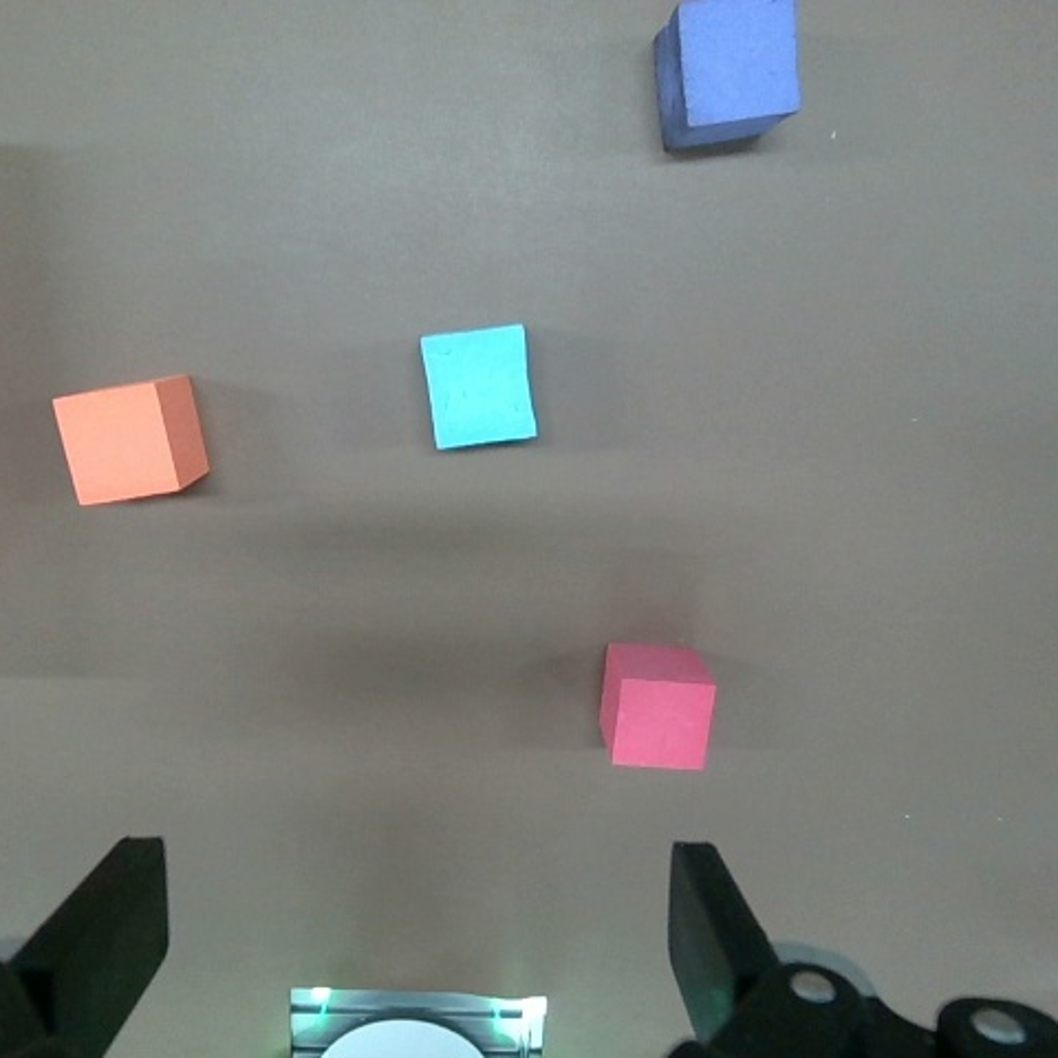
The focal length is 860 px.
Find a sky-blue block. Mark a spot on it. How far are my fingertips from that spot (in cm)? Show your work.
Where the fingertips would meet: at (422, 861), depth ≈ 16.4 cm
Sky-blue block: at (477, 369), depth ≈ 46.9 cm
Ahead = object depth - fingertip depth = 46.9 - 16.4 = 30.5 cm
Right of the fingertips ≈ 1.1 cm
Down from the fingertips ≈ -15.5 cm
Distance = sqrt(ahead^2 + right^2 + down^2) = sqrt(30.5^2 + 1.1^2 + (-15.5)^2) = 34.2 cm
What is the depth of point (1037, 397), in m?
0.530
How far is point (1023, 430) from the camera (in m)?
0.536
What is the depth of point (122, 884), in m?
0.131
